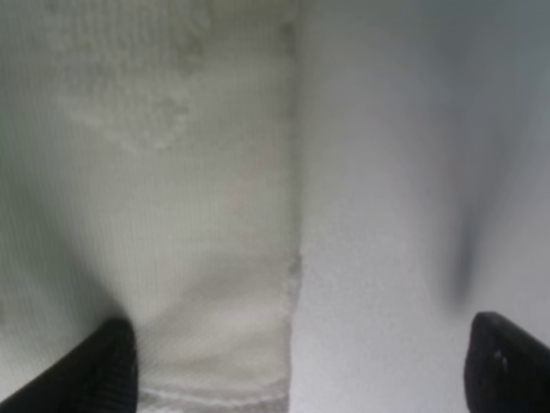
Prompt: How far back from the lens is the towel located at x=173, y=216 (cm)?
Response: Roughly 11.6 cm.

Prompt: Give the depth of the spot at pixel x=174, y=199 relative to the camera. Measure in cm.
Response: Roughly 11.4 cm.

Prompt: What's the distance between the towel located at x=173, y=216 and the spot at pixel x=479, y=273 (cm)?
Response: Roughly 7.7 cm.

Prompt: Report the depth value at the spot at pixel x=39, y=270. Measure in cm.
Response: Roughly 11.9 cm.

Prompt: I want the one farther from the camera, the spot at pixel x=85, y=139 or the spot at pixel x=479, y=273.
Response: The spot at pixel x=479, y=273.

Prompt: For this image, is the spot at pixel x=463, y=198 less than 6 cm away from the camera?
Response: No.

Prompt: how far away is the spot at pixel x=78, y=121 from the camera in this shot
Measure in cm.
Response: Roughly 10.6 cm.

